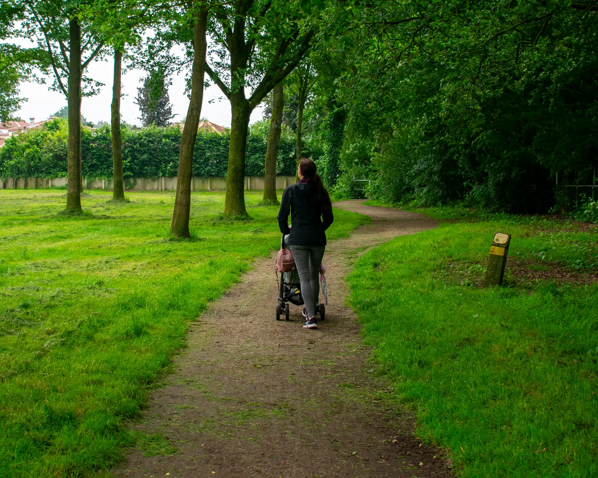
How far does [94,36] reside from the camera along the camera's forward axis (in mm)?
21828

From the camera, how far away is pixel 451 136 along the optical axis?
18.1 m

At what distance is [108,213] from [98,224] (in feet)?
14.2

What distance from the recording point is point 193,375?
5109 mm

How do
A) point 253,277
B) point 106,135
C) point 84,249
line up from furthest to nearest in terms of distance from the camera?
point 106,135 → point 84,249 → point 253,277

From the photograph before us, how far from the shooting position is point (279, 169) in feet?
154

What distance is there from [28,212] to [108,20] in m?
12.0

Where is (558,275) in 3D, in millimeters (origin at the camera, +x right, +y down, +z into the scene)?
(4030, 568, 8438)

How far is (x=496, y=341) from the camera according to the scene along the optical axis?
5.52 m

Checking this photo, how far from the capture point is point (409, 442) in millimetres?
3801

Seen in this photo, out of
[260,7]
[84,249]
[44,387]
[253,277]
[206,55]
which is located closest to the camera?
[44,387]

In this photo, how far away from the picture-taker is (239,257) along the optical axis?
11969mm

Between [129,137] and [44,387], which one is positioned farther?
[129,137]

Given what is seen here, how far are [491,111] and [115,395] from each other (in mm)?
14688

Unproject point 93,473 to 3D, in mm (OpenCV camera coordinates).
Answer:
(-1231, 1411, 3266)

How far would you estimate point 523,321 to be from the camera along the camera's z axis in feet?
20.3

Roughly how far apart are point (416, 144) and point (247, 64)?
27.5 feet

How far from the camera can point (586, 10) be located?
27.6 ft

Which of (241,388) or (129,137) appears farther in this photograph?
(129,137)

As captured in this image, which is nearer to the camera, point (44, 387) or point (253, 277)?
point (44, 387)

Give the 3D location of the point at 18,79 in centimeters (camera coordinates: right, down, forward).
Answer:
(-1419, -810, 2753)

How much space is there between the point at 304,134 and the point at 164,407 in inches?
1658

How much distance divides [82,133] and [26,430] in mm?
43524
